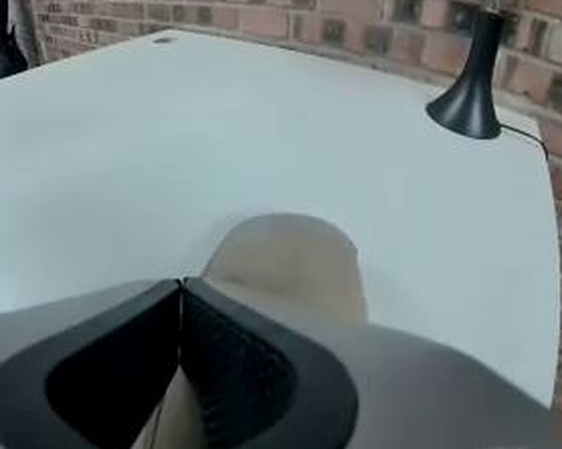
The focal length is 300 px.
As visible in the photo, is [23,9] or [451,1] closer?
[451,1]

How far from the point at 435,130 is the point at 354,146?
117mm

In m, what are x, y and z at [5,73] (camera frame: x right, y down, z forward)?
(-1.688, -0.859, 1.225)

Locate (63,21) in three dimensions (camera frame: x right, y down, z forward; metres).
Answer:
(-0.961, -0.900, 0.941)

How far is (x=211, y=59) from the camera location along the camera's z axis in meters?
0.469

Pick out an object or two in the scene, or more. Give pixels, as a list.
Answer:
- glasses case [292,247]

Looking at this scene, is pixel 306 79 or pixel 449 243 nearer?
pixel 449 243

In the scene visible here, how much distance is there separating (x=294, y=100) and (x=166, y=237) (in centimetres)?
25.7

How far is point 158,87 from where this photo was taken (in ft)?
1.233

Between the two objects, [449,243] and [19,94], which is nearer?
[449,243]

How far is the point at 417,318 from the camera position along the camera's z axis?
0.194 m

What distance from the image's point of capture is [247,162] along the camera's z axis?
0.276 metres

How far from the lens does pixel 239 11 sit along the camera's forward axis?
527 millimetres

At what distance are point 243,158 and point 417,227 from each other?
0.156 m

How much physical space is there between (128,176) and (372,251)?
0.203 metres

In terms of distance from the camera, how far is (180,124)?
1.019 ft

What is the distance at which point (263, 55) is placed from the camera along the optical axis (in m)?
0.496

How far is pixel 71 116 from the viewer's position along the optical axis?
11.86 inches
